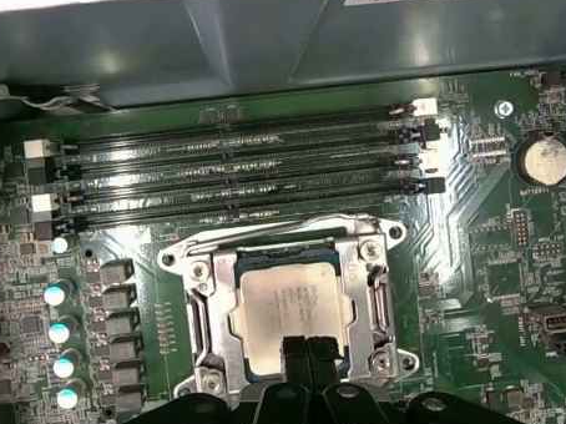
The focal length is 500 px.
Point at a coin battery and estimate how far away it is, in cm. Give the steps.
Position in the image: (541, 160)
Endpoints: (523, 140), (563, 180)
Size in the image = √((563 − 523)² + (180 − 140)²) = 57 px
Actual size ≈ 2.3 cm
Depth = focal length × actual size ÷ size in the image = 500 × 2.3 ÷ 57 = 20.2 cm
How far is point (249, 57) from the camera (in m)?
0.138
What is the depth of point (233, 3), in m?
0.092
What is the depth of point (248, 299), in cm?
19.6
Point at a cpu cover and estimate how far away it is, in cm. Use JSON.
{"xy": [201, 316], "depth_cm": 19.8}
